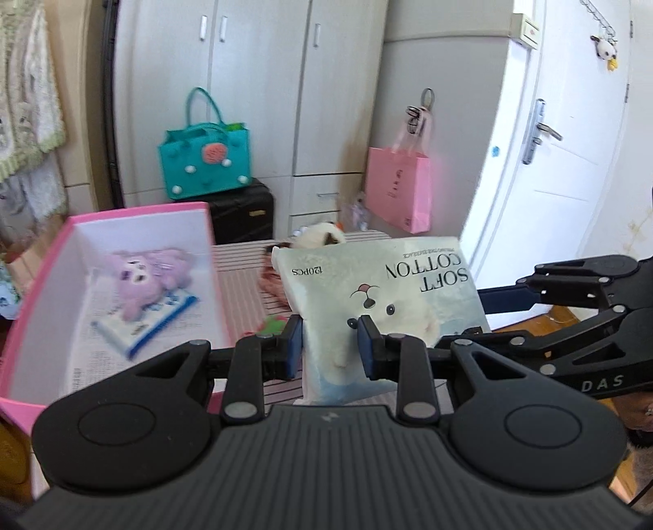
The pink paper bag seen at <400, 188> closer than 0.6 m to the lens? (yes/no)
No

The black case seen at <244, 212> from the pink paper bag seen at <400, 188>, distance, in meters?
It comes to 0.545 m.

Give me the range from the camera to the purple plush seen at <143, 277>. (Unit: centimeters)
32.2 cm from the camera.

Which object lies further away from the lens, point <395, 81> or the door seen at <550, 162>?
The more distant is point <395, 81>.

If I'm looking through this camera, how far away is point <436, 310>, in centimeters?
Estimated at 18.4 cm.

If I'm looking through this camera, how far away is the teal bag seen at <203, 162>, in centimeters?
It's roughly 88.2 cm from the lens.

